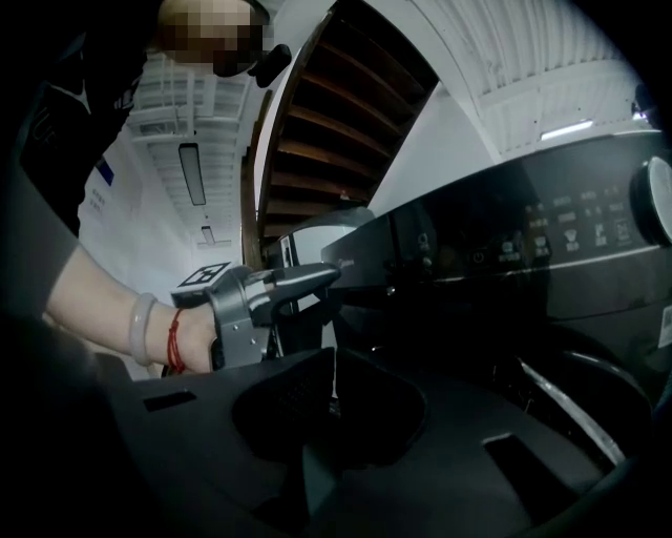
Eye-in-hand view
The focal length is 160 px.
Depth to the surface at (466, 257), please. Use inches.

4.7 inches from the camera.

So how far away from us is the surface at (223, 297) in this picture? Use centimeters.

It's roughly 11.8 centimeters from the lens.

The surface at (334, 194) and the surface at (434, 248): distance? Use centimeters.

approx 166.9 centimeters

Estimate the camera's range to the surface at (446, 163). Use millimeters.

I'd estimate 1210 millimeters.

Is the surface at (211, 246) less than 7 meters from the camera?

Yes.

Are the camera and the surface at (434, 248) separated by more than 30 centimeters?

No.

